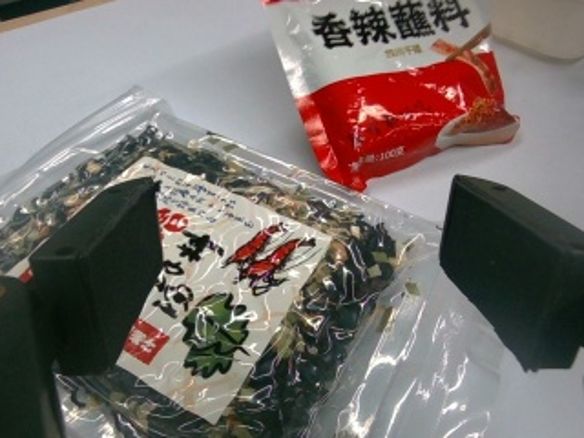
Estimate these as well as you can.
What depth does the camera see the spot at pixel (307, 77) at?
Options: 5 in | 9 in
9 in
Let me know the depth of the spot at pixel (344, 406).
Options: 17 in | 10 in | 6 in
6 in
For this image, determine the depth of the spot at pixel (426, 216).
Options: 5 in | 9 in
9 in
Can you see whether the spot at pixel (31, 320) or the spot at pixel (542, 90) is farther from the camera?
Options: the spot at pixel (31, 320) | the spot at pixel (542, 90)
the spot at pixel (542, 90)
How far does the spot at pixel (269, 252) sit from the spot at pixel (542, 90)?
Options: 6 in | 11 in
11 in
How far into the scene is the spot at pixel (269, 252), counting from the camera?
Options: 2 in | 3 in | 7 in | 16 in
7 in
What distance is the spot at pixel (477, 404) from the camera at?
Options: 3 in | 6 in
6 in
